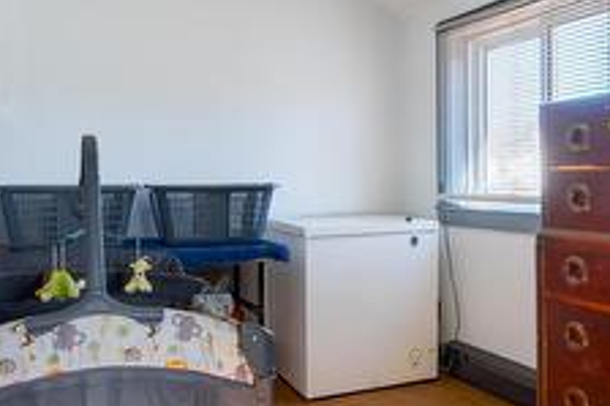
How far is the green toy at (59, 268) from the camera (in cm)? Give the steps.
Endpoints: (72, 236), (49, 303)
Real size: about 15.7 cm
Apparent size = sqrt((72 - 49)^2 + (303 - 236)^2) = 71 px
Focal length: about 630 px
Distance from the camera = focal length * real size / apparent size = 630 * 15.7 / 71 = 139.3 cm
